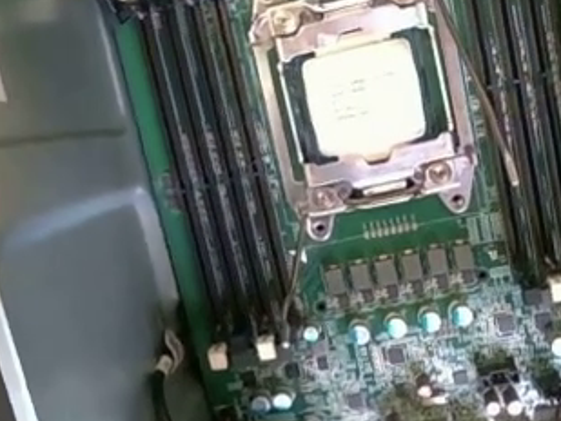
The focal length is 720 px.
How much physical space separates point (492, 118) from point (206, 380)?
0.161 meters

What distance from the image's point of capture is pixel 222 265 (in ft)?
0.972

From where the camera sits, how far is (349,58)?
275 mm

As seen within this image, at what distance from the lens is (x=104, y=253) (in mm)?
244

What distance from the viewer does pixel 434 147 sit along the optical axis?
10.84 inches

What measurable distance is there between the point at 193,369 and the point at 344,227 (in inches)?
3.47

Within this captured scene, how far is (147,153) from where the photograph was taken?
0.297 m

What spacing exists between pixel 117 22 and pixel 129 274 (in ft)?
0.332

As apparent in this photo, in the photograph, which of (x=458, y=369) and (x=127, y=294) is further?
(x=458, y=369)

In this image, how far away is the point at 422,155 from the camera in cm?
27.6

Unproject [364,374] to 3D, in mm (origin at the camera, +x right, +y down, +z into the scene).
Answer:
(35, 70, 300)

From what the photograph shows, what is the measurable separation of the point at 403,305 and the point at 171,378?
0.324 ft

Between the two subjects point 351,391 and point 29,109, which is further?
point 351,391

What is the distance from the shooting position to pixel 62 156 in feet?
0.735

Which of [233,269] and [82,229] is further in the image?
[233,269]

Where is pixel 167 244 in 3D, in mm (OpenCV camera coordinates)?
(-48, 14, 303)

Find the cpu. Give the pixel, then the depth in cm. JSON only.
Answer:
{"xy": [364, 98], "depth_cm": 27.6}

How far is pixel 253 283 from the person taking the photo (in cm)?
29.5
